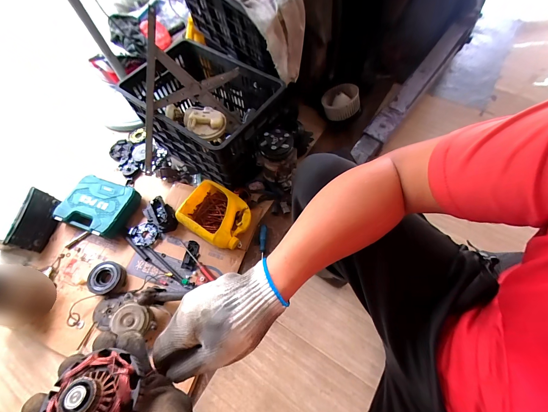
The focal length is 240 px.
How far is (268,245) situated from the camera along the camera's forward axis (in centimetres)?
85.1

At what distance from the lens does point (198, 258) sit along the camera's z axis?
2.697 ft

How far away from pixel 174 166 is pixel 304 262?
2.859 feet

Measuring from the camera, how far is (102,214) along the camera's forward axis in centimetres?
84.1

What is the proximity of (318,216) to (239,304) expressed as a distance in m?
0.129

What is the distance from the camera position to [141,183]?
0.972m

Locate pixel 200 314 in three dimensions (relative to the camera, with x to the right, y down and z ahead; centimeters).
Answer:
(-6.9, 10.1, 22.5)

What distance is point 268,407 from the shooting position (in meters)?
0.646

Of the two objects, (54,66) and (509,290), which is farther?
(54,66)

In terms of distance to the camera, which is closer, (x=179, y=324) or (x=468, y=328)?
(x=179, y=324)

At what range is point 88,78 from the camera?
1.142 meters

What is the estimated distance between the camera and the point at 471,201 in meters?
0.240

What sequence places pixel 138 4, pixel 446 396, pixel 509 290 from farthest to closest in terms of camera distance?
pixel 138 4 > pixel 446 396 > pixel 509 290

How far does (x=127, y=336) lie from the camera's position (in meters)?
0.248

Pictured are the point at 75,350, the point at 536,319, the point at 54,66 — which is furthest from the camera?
the point at 54,66

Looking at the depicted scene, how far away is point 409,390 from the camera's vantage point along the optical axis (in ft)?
1.217

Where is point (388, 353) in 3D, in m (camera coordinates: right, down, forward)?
(0.193, 0.250, 0.411)

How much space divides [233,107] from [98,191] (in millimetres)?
634

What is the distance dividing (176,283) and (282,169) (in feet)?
1.718

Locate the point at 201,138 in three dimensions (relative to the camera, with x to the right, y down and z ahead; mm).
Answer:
(-219, -202, 732)

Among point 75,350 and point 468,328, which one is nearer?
point 468,328

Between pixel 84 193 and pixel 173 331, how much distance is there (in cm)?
90.5

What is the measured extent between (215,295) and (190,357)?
6.0 cm
